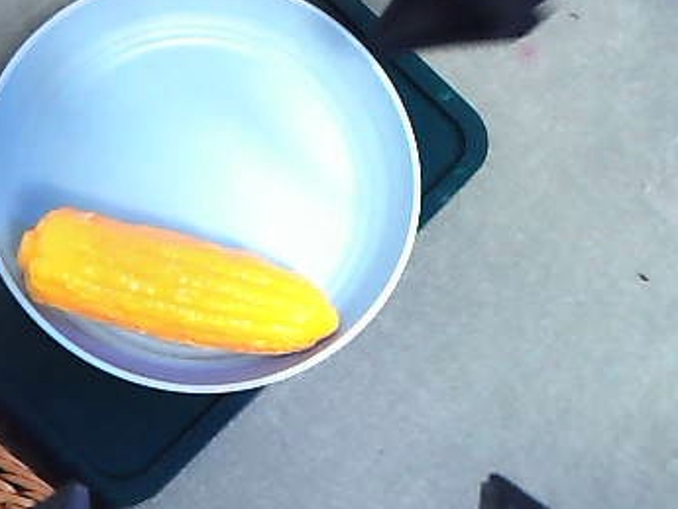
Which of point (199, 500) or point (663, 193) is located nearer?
point (199, 500)

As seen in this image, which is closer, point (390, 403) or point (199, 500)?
point (199, 500)

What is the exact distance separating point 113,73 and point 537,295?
0.239m

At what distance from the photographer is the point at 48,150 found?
1.371ft

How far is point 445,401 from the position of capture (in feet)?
1.411

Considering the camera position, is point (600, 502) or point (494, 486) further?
point (600, 502)

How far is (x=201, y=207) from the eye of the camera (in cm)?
43.2

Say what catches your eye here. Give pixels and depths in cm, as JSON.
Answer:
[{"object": "bumpy orange-yellow corn", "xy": [177, 282], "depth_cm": 38.0}, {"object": "light-blue plate", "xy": [215, 91], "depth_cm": 45.0}]

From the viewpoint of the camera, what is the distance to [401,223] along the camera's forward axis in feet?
1.391

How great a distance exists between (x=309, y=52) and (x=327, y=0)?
4.7cm

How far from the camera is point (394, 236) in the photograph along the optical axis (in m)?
0.423

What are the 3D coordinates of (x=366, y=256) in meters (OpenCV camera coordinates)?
(0.013, 0.001, 0.428)

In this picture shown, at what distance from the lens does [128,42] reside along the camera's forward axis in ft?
1.438

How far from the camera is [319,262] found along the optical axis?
433 mm

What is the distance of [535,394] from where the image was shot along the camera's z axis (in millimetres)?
441

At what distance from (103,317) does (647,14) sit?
1.147ft

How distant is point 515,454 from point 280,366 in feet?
0.411

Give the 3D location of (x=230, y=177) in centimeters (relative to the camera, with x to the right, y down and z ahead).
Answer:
(-5.3, -3.8, 44.0)
